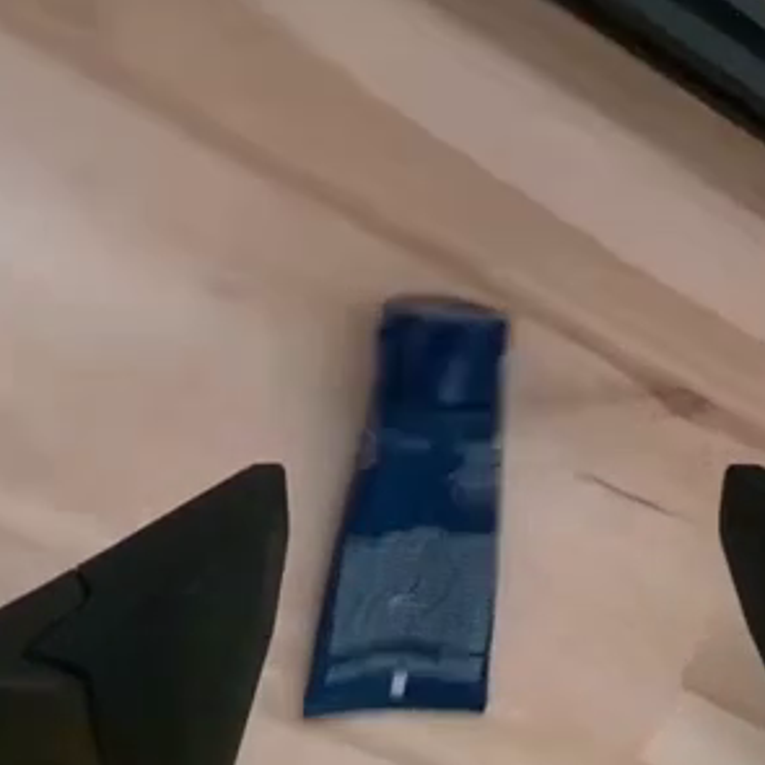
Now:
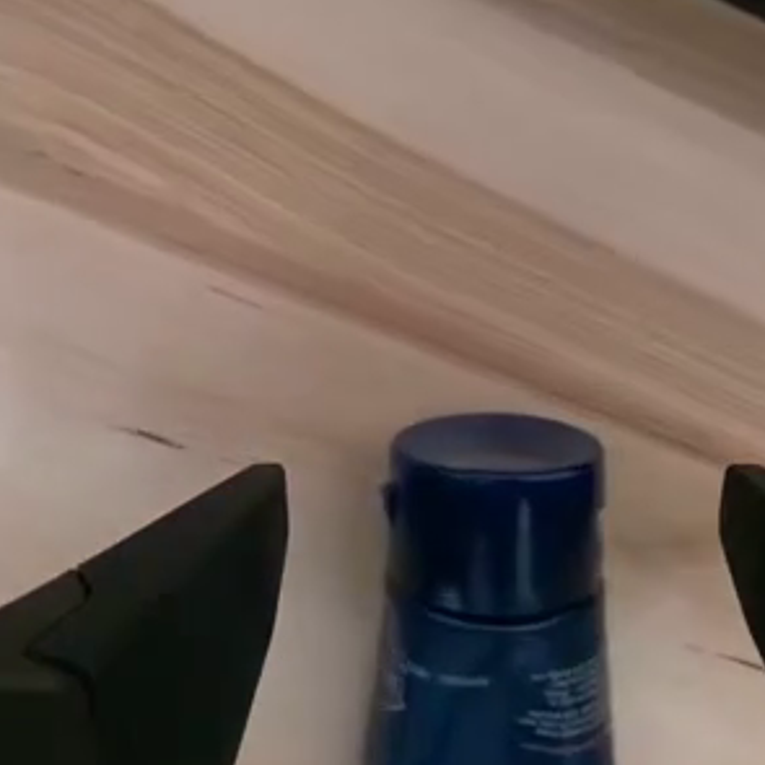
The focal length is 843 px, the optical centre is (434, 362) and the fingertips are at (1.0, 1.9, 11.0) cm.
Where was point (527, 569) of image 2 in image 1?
[460, 380]
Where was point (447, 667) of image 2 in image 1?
[405, 436]
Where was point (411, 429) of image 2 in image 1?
[390, 299]
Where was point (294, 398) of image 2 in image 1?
[320, 270]
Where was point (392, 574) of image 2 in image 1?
[377, 380]
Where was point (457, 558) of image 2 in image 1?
[419, 370]
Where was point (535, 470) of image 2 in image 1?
[468, 321]
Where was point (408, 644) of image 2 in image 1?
[383, 422]
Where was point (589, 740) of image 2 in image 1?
[488, 494]
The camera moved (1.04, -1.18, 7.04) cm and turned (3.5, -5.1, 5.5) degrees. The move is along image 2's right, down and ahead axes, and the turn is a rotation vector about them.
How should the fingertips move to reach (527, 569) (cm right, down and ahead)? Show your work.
Same point in image 1: (460, 380)
Lens distortion: small
Without the rotation = (460, 380) rotated by (-3.5, 5.1, -5.5) degrees = (540, 426)
Parallax in y = 426 - 569 = -143 px
Pixels from centre = 426 - 362 = 64 px
Depth = (focal length * move down - pixels from centre * move ahead) / parallax = (843 * (-1.18) - 64 * 7.04) / (-143) = (-994.74 - 450.56) / (-143) = -1445.3 / (-143) = 10.1 cm
Right of the camera = (x - centre x) * depth / focal length = (527 - 434) * 10.1 / 843 = 1.1 cm
Down from the camera = (y - centre y) * depth / focal length = (569 - 362) * 10.1 / 843 = 2.5 cm
From the fingertips = (right, down, depth) - fingertips = (1.1, 2.5, 10.1) - (1.0, 1.9, 11.0) = (0.1, 0.6, -0.9) cm
Is that point where the fingertips would close? yes
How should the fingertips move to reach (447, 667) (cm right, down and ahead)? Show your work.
Same point in image 1: (405, 436)
Lens distortion: small
Without the rotation = (405, 436) rotated by (-3.5, 5.1, -5.5) degrees = (490, 487)
Parallax in y = 487 - 667 = -180 px
Pixels from centre = 487 - 362 = 125 px
Depth = (focal length * move down - pixels from centre * move ahead) / parallax = (843 * (-1.18) - 125 * 7.04) / (-180) = (-994.74 - 880) / (-180) = -1874.74 / (-180) = 10.4 cm
Right of the camera = (x - centre x) * depth / focal length = (447 - 434) * 10.4 / 843 = 0.2 cm
Down from the camera = (y - centre y) * depth / focal length = (667 - 362) * 10.4 / 843 = 3.8 cm
From the fingertips = (right, down, depth) - fingertips = (0.2, 3.8, 10.4) - (1.0, 1.9, 11.0) = (-0.8, 1.9, -0.6) cm
Is that point where the fingertips would close? maybe
